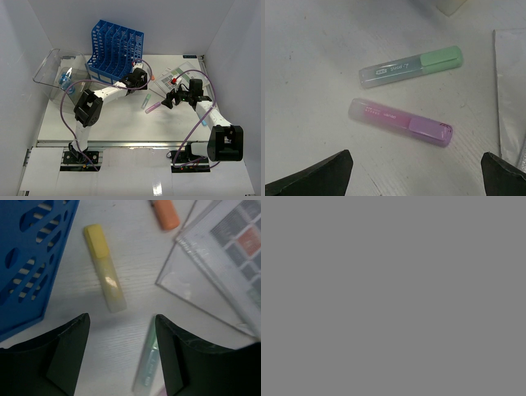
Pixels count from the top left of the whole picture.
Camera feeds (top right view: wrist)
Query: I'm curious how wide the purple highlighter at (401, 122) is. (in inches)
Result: roughly 0.8 inches
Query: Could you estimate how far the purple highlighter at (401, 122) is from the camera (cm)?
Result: Around 25.5 centimeters.
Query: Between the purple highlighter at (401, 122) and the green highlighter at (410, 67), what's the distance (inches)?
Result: The distance is about 2.5 inches.
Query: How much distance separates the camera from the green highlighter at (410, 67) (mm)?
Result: That's 265 millimeters.
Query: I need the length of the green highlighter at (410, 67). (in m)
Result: It's 0.119 meters long.
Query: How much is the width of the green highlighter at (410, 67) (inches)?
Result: Close to 1.0 inches.
